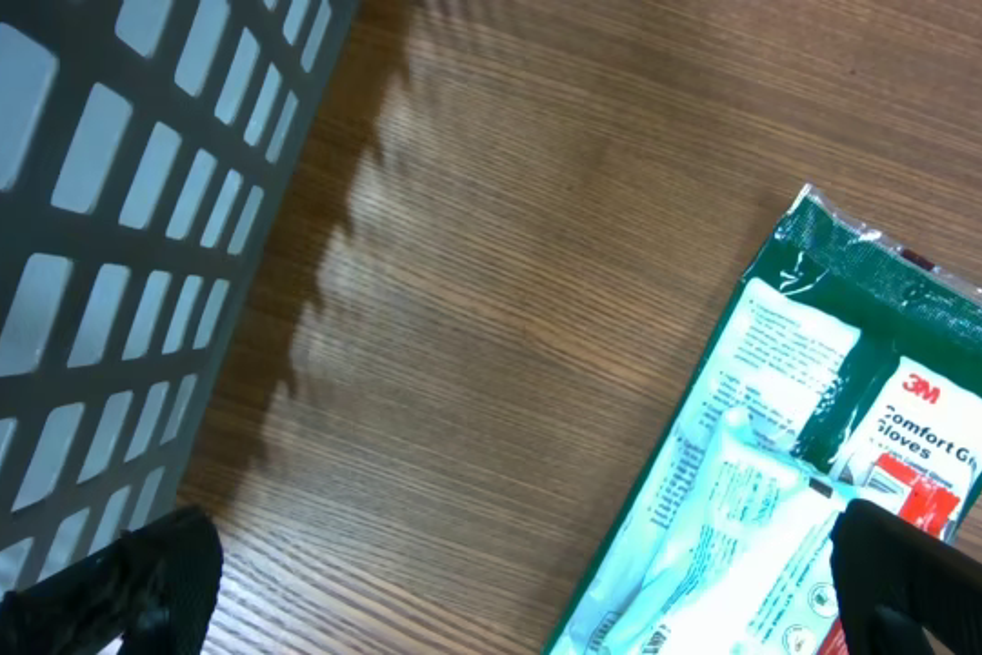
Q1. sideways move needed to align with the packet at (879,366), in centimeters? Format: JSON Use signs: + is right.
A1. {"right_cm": 15.2}

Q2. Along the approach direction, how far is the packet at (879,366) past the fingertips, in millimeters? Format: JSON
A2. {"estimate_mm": 149}

